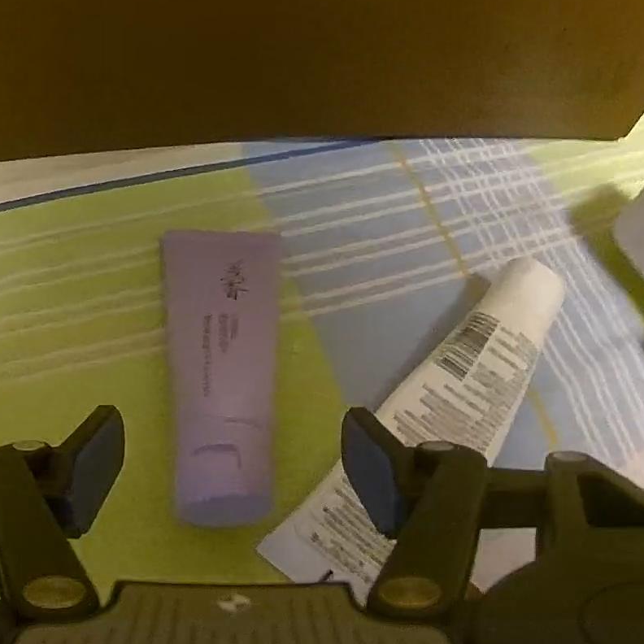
Question: After spinning the image half a turn, is the purple tube on the left-hand side?
Answer: no

Question: Once the photo is flipped left to right, which side of the frame holds the purple tube, left or right?
Answer: right

